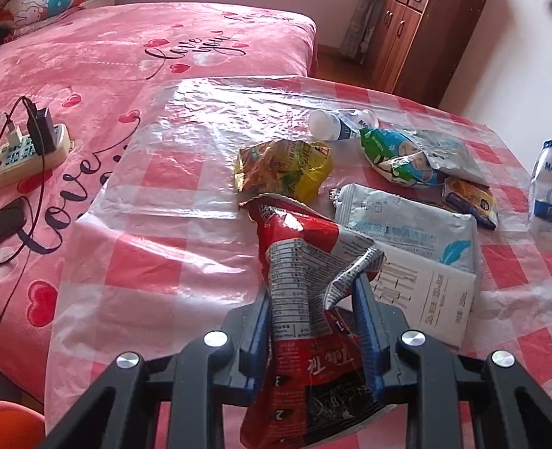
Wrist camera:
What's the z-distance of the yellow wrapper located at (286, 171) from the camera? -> 262 mm
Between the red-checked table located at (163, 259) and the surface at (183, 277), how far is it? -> 22 mm
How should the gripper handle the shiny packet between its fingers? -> It should hold the packet gently but securely, so that the thin wrapper is neither crushed nor torn.
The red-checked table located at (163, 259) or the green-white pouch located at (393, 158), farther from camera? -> the green-white pouch
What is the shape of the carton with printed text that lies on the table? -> The carton is a flat rectangular box.
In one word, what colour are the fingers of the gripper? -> Black
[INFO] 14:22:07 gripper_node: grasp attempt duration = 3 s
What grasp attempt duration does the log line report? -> The log line reports a grasp attempt duration of 3 s.
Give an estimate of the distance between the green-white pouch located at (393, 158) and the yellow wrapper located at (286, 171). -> 126 mm
